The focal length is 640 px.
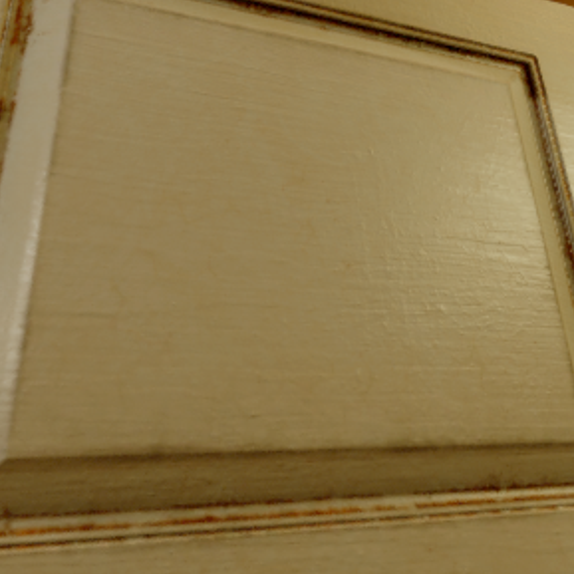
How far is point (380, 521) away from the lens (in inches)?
28.8

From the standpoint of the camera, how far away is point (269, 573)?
68 centimetres

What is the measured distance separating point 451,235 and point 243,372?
351 mm

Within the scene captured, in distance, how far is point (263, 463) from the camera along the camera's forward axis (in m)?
0.71

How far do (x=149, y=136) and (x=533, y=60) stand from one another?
27.4 inches

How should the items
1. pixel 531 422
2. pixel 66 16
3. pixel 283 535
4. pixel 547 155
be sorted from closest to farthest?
1. pixel 283 535
2. pixel 66 16
3. pixel 531 422
4. pixel 547 155

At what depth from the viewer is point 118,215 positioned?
716 mm

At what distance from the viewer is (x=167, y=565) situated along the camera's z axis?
2.13 feet

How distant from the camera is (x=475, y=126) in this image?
0.94 meters

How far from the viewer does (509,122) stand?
3.18 ft

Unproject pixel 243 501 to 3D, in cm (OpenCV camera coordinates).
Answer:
(-4, 21, 71)

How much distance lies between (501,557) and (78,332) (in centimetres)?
52

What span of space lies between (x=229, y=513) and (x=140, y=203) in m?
0.34

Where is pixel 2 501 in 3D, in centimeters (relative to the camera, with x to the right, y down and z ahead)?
(-25, 18, 63)

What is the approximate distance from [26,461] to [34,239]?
0.21 meters

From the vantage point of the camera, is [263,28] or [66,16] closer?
[66,16]

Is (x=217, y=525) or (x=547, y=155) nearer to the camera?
(x=217, y=525)

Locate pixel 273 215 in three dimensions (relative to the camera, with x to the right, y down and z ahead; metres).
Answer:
(-0.02, -0.09, 0.78)

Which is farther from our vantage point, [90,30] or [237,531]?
[90,30]

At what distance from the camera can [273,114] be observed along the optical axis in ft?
2.70

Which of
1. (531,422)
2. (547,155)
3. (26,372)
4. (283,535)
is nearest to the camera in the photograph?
(26,372)

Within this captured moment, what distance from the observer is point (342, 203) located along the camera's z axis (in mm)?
822

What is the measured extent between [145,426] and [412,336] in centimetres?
33
